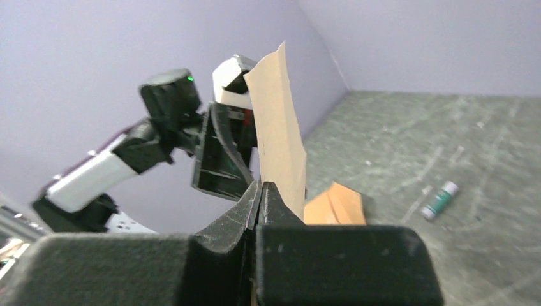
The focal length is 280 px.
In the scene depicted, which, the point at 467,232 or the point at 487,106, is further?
the point at 487,106

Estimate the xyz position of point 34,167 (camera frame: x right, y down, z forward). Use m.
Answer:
(-0.629, 0.041, 0.713)

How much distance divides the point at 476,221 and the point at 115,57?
89.6cm

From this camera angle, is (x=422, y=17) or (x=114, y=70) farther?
(x=114, y=70)

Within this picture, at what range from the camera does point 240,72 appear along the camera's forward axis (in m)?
0.320

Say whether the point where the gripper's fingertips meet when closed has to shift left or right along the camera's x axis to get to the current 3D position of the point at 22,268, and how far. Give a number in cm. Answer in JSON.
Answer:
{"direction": "left", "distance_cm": 2.3}

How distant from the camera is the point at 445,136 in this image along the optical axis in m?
0.623

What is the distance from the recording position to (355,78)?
0.995m

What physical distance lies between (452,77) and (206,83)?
0.670 meters

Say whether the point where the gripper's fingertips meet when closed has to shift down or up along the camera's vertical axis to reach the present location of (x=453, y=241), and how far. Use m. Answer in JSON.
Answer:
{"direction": "down", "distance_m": 0.133}

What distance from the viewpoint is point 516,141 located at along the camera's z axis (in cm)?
51.3

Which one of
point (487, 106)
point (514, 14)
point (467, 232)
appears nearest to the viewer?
point (467, 232)

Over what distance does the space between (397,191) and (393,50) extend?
0.406m

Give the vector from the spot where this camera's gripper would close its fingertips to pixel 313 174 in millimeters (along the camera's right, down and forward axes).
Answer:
(119, 50, 674)

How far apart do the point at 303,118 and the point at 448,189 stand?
580mm

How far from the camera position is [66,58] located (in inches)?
27.30

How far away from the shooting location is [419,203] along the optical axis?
0.548 meters

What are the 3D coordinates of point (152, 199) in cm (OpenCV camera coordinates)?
(-37.7, 14.5, 84.3)

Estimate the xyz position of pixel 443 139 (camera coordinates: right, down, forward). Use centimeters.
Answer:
(38.0, -2.8, 62.0)

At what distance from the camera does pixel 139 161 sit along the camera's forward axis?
412 mm

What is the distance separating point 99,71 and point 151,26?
18.5 cm

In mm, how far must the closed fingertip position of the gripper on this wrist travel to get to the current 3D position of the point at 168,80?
265

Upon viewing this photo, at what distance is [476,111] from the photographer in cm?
61.7

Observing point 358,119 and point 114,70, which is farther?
point 358,119

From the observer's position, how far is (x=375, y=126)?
0.805 metres

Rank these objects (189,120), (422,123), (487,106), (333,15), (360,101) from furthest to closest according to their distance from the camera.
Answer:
(360,101)
(333,15)
(422,123)
(487,106)
(189,120)

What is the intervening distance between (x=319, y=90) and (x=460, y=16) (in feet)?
1.683
